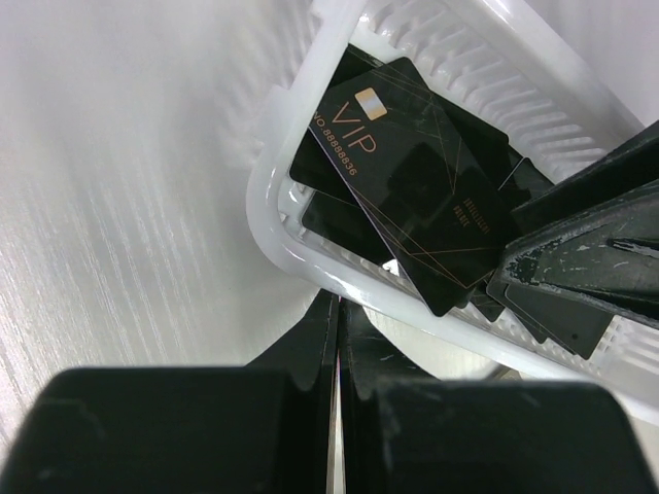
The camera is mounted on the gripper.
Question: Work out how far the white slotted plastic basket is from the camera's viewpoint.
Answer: Around 15.3 centimeters

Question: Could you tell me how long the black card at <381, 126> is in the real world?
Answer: Around 8.5 centimeters

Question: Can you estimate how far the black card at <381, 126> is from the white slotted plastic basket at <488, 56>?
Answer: Around 5.4 centimeters

